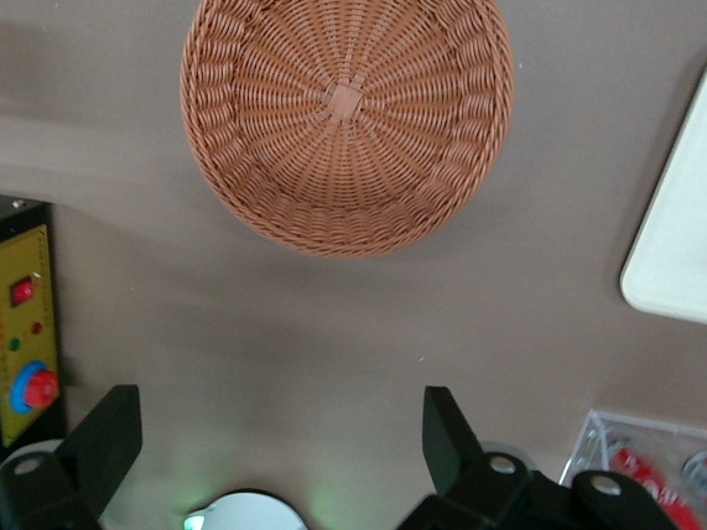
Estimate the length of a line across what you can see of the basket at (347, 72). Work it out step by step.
True span ≈ 28.8 cm
Opposite edges: (181, 95), (511, 95)
Span in the image = 511 - 181 = 330 px
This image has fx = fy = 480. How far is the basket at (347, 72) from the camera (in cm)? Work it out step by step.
Distance = focal length * true span / span in the image = 480 * 28.8 / 330 = 41.9 cm
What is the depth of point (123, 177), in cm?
52.2
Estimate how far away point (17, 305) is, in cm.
50.2
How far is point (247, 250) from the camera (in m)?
0.534
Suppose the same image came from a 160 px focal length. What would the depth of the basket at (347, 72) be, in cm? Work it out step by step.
Distance = focal length * true span / span in the image = 160 * 28.8 / 330 = 14.0 cm
